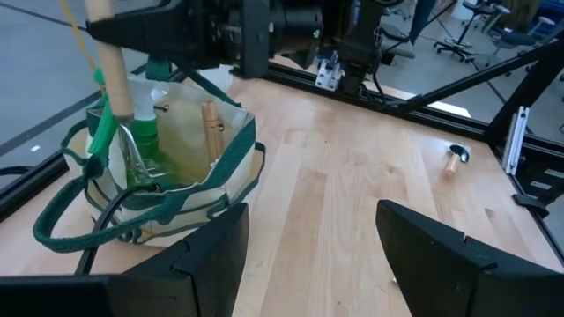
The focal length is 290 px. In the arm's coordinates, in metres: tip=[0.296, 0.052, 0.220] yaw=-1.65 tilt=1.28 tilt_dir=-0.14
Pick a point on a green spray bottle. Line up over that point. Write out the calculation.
Green spray bottle: at (144, 132)
Spot straight below the gripper: below the image
Gap right in the image ≈ -0.135 m
Gap up in the image ≈ 0.169 m
Image right, in the arm's axes = (cos(yaw), sin(yaw)) = (cos(-1.65), sin(-1.65)) = (-0.079, -0.997)
Image up, in the arm's axes = (-sin(yaw), cos(yaw)) = (0.997, -0.079)
Move = gap right × image right + gap up × image up = -0.135 × (-0.079, -0.997) + 0.169 × (0.997, -0.079) = (0.179, 0.121) m
Target = tip + move = (0.296, 0.052) + (0.179, 0.121) = (0.475, 0.173) m
Distance to move = √(0.179² + 0.121²) = 0.216 m
Lined up before the move (within 0.02 m)? 0.216 ≥ 0.02, so no
